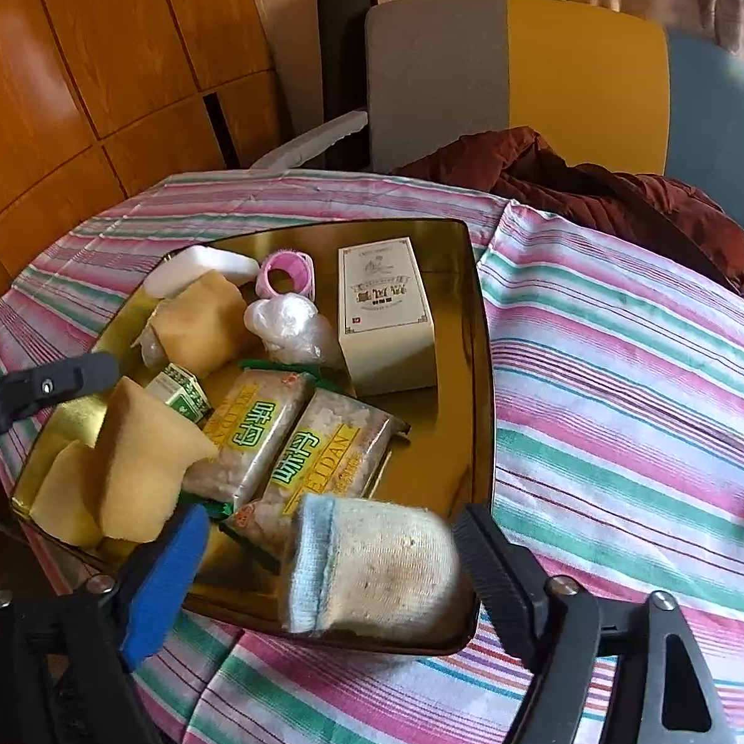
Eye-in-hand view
Answer: to be horizontally centred in the photo, the dark red garment at (600, 194) moves left.
Pushing the dark red garment at (600, 194) to the grey folded cloth at (370, 573) moves it, in depth from the camera, closer
toward the white box at (384, 316), the camera-relative depth direction for the dark red garment at (600, 194): closer
Horizontal move in the image needed to bring the dark red garment at (600, 194) to the white box at (384, 316): left.
If the pink roller were picked up and set down at the dark red garment at (600, 194), it would have traveled across the image to the right.
